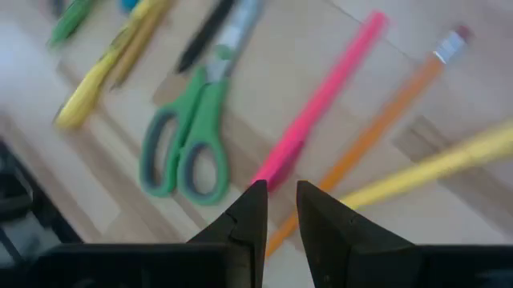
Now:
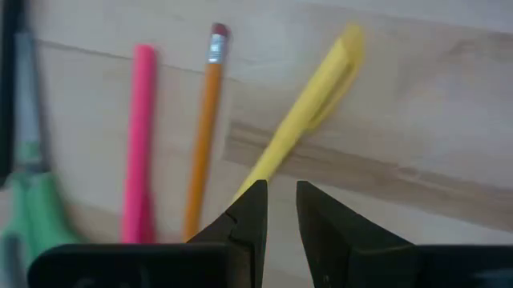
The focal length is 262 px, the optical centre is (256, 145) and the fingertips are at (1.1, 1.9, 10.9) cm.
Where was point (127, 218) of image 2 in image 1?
[276, 152]
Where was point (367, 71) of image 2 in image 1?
out of view
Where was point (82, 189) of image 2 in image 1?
[247, 105]
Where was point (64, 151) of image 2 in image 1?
[250, 67]
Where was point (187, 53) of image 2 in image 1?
[414, 37]
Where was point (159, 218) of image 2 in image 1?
[299, 164]
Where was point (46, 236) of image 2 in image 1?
[202, 130]
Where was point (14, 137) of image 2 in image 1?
[214, 35]
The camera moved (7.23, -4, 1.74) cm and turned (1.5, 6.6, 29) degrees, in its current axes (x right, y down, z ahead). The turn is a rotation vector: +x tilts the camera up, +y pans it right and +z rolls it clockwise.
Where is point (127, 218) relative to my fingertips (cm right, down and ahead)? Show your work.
Same point in image 1: (276, 152)
Lens distortion: small
Without the rotation = (276, 152) rotated by (-1.5, -6.6, -29) degrees = (250, 155)
Parallax in x = 250 − 127 = 123 px
Pixels from centre = 250 − 256 = -6 px
Depth = (focal length × move right − pixels from centre × move ahead) ÷ parallax = (262 × 7.23 − (-6) × 1.74) ÷ 123 = (1894.26 − (-10.44)) ÷ 123 = 1904.7 ÷ 123 = 15.5 cm
Right of the camera = (x − centre x) × depth ÷ focal length = (127 − 256) × 15.5 ÷ 262 = -7.6 cm
Down from the camera = (y − centre y) × depth ÷ focal length = (218 − 145) × 15.5 ÷ 262 = 4.3 cm
From the fingertips = (right, down, depth) − fingertips = (-7.6, 4.3, 15.5) − (1.1, 1.9, 10.9) = (-8.7, 2.4, 4.6) cm
Between the fingers? no
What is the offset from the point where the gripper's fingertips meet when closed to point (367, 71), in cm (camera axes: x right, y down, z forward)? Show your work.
Same point in image 1: out of view, so can't triangulate
Depth by eye ≈ 12.9 cm
Right of the camera = (x − centre x) × depth ÷ focal length = (367 − 256) × 12.9 ÷ 262 = 5.5 cm
Down from the camera = (y − centre y) × depth ÷ focal length = (71 − 145) × 12.9 ÷ 262 = -3.6 cm
From the fingertips = (right, down, depth) − fingertips = (5.5, -3.6, 12.9) − (1.1, 1.9, 10.9) = (4.4, -5.5, 2.0) cm
Between the fingers? no
